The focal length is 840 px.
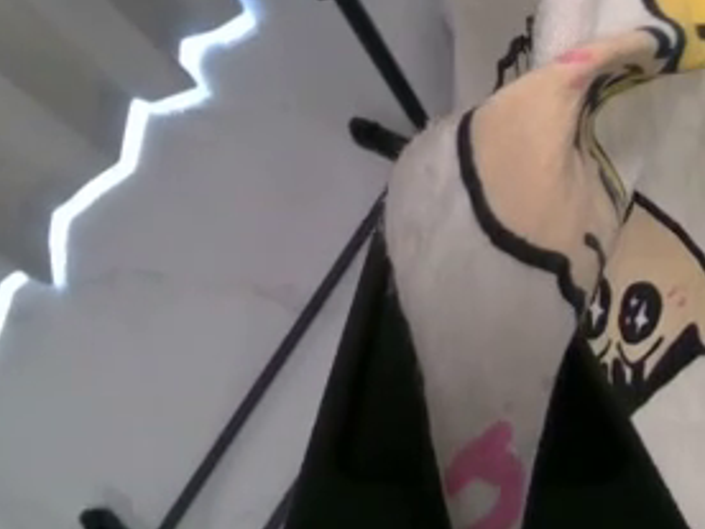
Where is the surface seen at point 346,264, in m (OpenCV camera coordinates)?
(-0.009, 0.000, 1.250)

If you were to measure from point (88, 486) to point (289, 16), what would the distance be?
86.0cm

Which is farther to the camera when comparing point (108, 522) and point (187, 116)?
point (187, 116)

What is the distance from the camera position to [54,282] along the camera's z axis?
4.729ft

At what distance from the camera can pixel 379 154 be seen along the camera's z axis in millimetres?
1300

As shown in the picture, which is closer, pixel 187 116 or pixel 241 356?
pixel 241 356

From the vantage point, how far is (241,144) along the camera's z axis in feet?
4.634

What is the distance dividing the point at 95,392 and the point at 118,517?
0.206 meters

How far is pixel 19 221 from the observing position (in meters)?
1.405

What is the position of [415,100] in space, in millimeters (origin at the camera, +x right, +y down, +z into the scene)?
(81, -209, 1058)

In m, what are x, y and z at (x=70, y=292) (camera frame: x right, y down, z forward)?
(-0.479, 0.048, 1.420)

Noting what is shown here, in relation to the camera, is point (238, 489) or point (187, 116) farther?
point (187, 116)

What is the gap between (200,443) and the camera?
4.017 feet

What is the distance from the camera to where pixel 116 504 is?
1.235 metres

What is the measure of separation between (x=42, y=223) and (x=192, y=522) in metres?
0.596

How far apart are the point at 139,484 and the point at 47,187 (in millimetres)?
537

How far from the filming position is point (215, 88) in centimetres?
148.4

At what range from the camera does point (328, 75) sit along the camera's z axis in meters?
1.404

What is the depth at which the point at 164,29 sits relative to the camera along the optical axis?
1.431m

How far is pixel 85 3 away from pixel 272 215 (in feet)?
1.451

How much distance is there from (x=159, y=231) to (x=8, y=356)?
13.00 inches
